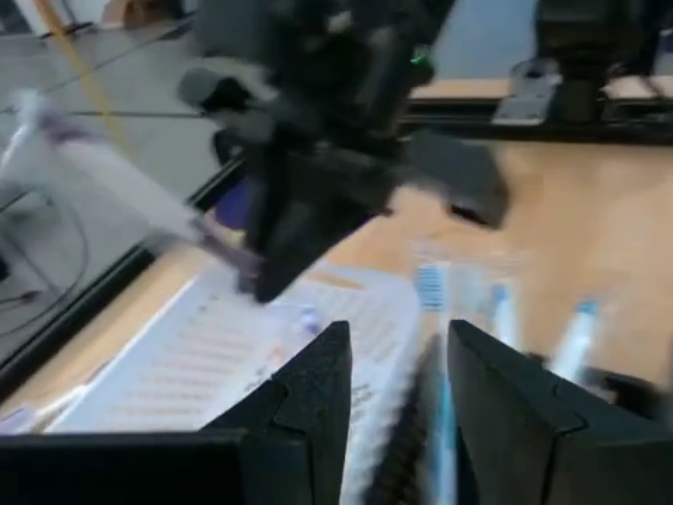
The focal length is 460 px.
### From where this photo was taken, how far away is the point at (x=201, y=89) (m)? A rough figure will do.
0.23

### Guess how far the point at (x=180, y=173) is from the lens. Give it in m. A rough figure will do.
2.66

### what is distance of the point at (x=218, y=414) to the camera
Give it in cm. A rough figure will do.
31

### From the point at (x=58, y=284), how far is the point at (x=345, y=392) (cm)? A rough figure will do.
231

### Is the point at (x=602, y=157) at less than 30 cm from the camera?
No

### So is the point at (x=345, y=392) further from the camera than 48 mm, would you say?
Yes

